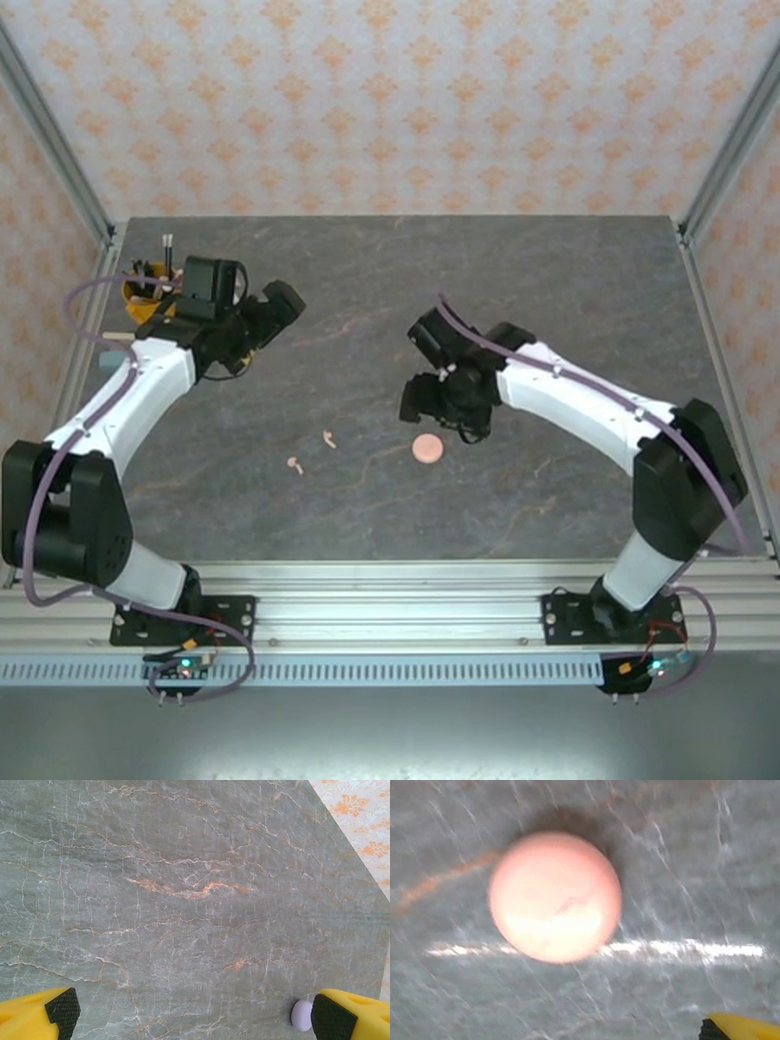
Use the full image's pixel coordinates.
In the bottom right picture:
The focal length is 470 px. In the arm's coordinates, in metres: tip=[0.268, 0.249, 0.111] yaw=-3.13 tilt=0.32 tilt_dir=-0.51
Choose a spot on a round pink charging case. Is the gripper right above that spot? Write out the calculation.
Round pink charging case: pixel (554, 896)
Where the gripper would land: (581, 899)
Gap right in the picture ≈ -0.010 m
Gap up in the picture ≈ -0.001 m
Picture right, in the arm's axes = (cos(yaw), sin(yaw)) = (cos(-3.13), sin(-3.13)) = (-1.000, -0.012)
Picture up, in the arm's axes = (-sin(yaw), cos(yaw)) = (0.012, -1.000)
Move = gap right · picture right + gap up · picture up = -0.010 · (-1.000, -0.012) + (-0.001) · (0.012, -1.000) = (0.010, 0.001) m
Target = tip + move = (0.268, 0.249) + (0.010, 0.001) = (0.278, 0.250) m
Distance to move = √(0.010² + 0.001²) = 0.010 m
Lined up (within 0.02 m)? 0.010 < 0.02, so yes
